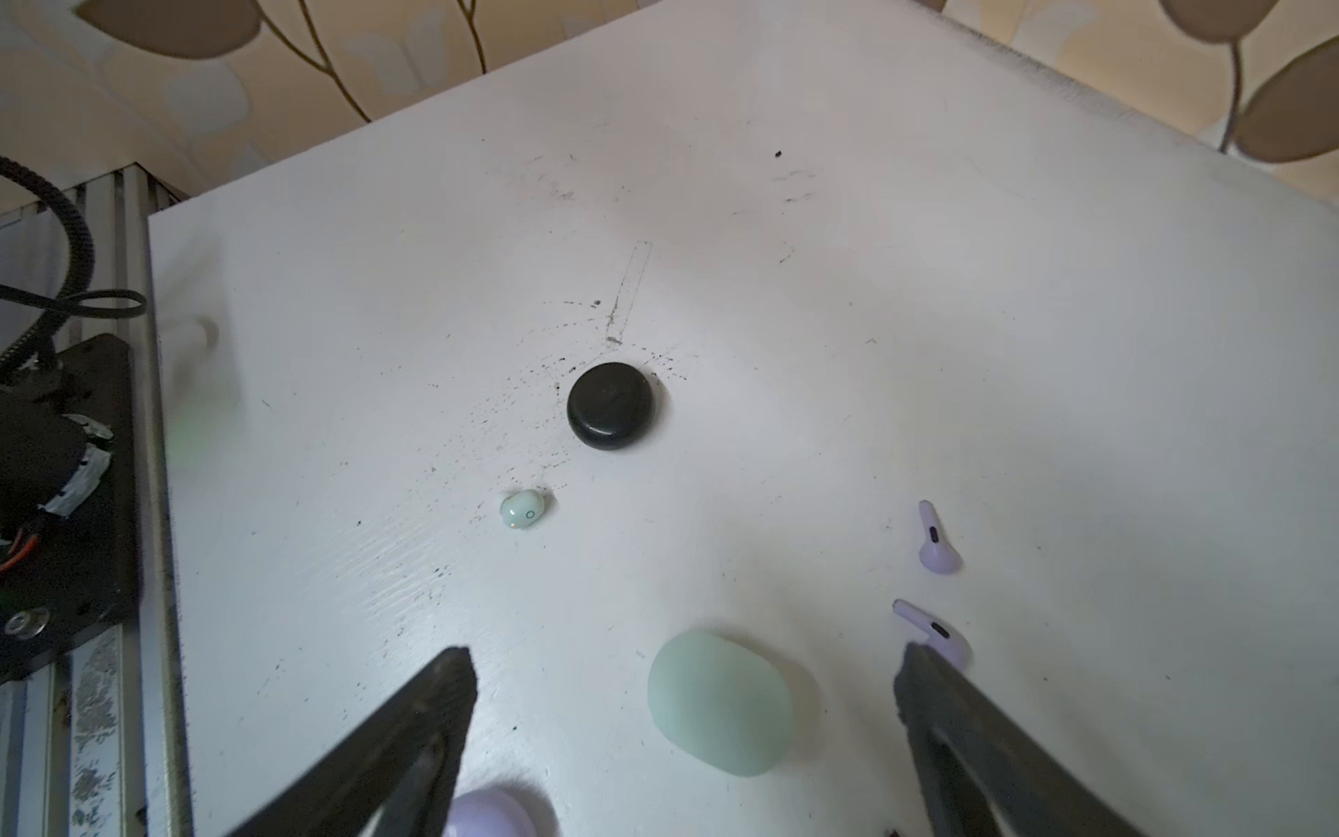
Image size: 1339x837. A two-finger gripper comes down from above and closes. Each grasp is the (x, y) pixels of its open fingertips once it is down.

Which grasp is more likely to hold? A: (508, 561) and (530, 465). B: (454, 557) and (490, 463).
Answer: A

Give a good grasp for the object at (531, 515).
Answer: [[506, 552], [533, 474]]

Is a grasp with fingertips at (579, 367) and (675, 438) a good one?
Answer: Yes

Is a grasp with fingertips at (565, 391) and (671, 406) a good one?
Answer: Yes

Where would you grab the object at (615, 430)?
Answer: [[555, 439], [669, 389]]

